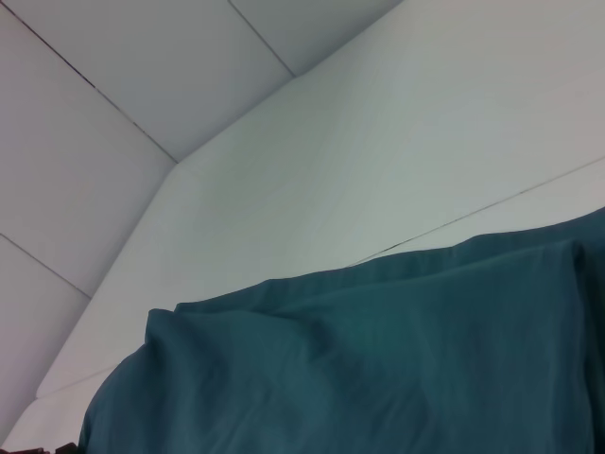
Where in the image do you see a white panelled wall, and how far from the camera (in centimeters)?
[113,141], 120.5 centimeters

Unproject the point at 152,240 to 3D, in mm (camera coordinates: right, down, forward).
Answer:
(-274, 20, 1015)

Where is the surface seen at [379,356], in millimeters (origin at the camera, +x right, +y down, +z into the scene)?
(50, 88, 402)

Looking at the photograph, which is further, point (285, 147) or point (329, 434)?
point (285, 147)

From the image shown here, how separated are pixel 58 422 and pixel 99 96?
70.3cm

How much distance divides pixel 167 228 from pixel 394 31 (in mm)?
498

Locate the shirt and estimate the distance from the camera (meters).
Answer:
[377,369], 0.394 meters

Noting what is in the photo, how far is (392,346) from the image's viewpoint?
398 millimetres

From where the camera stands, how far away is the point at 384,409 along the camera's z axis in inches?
14.30

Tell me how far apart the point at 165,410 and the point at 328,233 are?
238 millimetres

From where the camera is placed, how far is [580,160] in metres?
0.397

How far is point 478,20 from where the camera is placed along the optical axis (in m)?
0.672

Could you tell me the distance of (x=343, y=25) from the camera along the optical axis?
3.211 ft

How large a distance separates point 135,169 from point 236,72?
317mm

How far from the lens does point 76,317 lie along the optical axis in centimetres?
104.5

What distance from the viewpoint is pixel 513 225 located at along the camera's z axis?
0.399m

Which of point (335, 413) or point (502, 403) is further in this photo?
point (335, 413)

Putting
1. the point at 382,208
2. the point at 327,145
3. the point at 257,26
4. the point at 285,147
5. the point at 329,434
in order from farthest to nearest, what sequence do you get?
the point at 257,26, the point at 285,147, the point at 327,145, the point at 382,208, the point at 329,434

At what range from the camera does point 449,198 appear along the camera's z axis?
47.4cm
